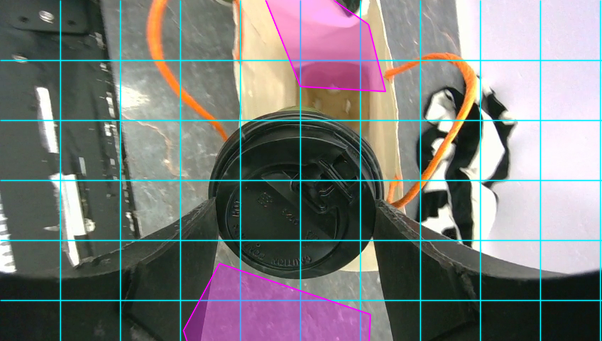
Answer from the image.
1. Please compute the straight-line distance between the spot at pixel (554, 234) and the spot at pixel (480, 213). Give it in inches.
5.8
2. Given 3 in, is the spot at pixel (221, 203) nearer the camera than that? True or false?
false
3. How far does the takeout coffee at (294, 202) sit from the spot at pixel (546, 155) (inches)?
27.3
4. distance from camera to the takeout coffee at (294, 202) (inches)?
5.8
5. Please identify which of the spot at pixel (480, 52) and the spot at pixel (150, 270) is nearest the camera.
spot at pixel (150, 270)
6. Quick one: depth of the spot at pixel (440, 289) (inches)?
3.0
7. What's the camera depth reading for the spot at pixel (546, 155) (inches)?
24.3
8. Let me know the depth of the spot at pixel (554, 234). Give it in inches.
24.6
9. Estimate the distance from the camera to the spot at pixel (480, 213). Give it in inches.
25.7
